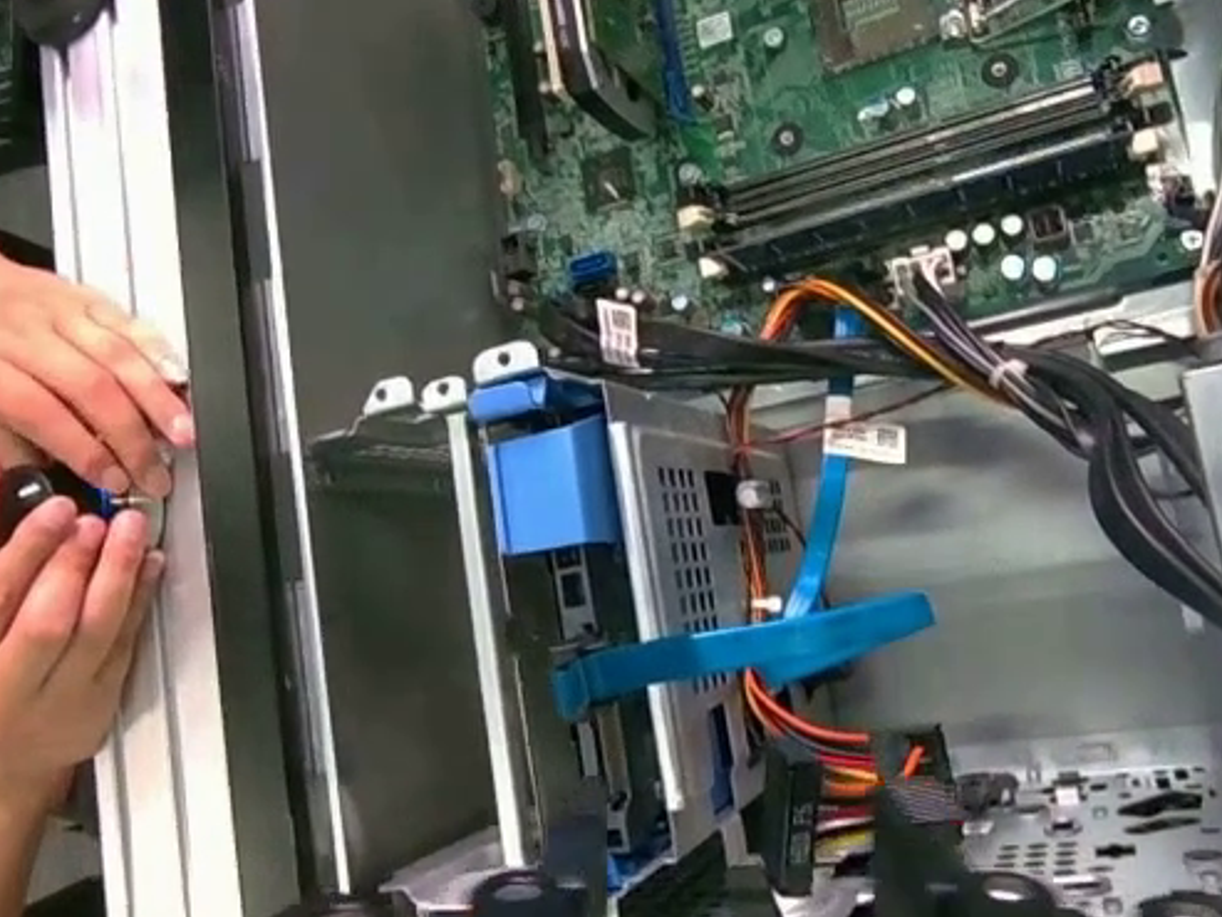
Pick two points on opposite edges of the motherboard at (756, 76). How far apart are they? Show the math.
Physical size ~ 25.5 cm
Edges: (495, 92), (1166, 52)
Apparent size = sqrt((1166 - 495)**2 + (92 - 52)**2) = 672 px
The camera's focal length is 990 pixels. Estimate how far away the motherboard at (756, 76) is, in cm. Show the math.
Depth = focal length * physical size / apparent size = 990 * 25.5 / 672 = 37.6 cm
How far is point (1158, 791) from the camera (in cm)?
28.1
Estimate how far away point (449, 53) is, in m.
0.391
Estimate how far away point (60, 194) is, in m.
0.546
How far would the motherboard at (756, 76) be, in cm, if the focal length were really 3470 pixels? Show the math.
Depth = focal length * physical size / apparent size = 3470 * 25.5 / 672 = 131.7 cm
